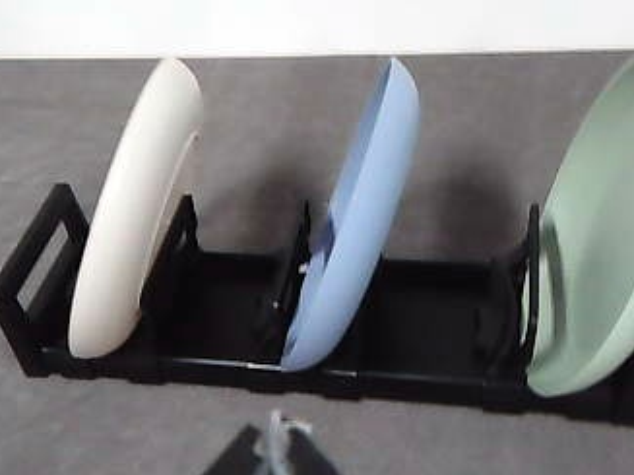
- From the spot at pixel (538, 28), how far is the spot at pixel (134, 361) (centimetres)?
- Between the spot at pixel (538, 28) and the spot at pixel (134, 361), the distance is 48.7 centimetres.
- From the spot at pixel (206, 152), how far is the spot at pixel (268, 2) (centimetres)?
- Between the spot at pixel (206, 152) and the spot at pixel (268, 2), the distance is 17.4 centimetres.
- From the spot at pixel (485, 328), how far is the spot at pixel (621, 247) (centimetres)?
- Between the spot at pixel (485, 328) and the spot at pixel (621, 247), the distance is 10.6 centimetres.
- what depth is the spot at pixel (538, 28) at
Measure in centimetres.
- The distance from the camera to the spot at pixel (538, 28) is 81.2 centimetres.
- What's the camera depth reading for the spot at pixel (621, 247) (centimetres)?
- The camera is separated from the spot at pixel (621, 247) by 49.4 centimetres.
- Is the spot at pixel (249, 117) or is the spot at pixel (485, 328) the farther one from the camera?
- Comparing the spot at pixel (485, 328) and the spot at pixel (249, 117), the more distant object is the spot at pixel (249, 117).
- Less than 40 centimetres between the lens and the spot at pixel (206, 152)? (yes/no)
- No
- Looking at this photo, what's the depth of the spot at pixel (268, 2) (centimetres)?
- The camera's distance to the spot at pixel (268, 2) comes out to 83.9 centimetres.
